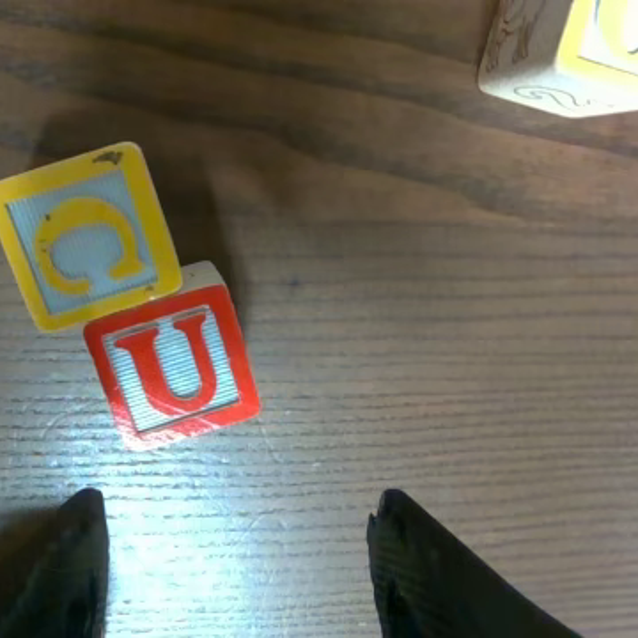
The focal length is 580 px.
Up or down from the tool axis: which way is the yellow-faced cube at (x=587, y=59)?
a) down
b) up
b
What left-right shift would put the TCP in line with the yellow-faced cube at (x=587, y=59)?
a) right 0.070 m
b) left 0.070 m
a
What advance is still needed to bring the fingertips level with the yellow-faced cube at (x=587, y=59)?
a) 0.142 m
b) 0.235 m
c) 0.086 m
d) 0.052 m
d
